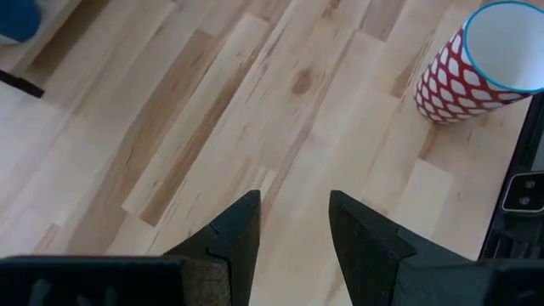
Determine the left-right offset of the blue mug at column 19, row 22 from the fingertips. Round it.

left by 27cm

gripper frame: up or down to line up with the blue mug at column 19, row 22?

up

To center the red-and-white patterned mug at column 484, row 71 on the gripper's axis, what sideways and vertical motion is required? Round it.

right by 16cm / up by 4cm

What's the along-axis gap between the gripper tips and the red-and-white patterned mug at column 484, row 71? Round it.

14cm

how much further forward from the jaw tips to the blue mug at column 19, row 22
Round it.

21cm

